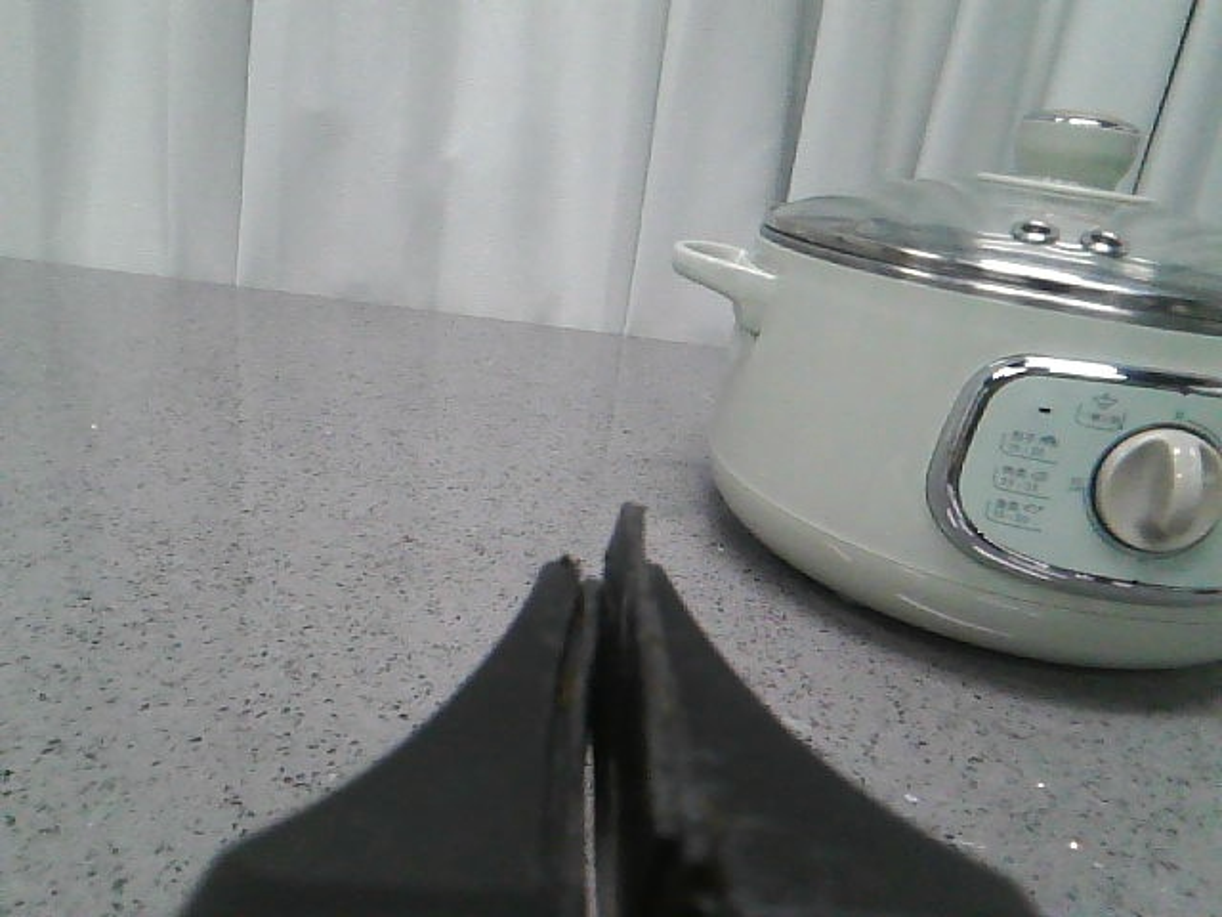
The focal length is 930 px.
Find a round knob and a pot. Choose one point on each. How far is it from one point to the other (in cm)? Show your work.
Round knob: pixel (1159, 476), depth ≈ 28.6 cm
Pot: pixel (969, 419), depth ≈ 30.3 cm
Difference in the image plane ≈ 5.4 cm
Depth difference = 30.3 − 28.6 = 1.7 cm
Distance = √(difference in the image plane² + depth difference²) = √(5.4² + 1.7²) = 5.7 cm
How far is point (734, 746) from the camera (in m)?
0.076
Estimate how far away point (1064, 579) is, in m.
0.303
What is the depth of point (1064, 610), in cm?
31.1
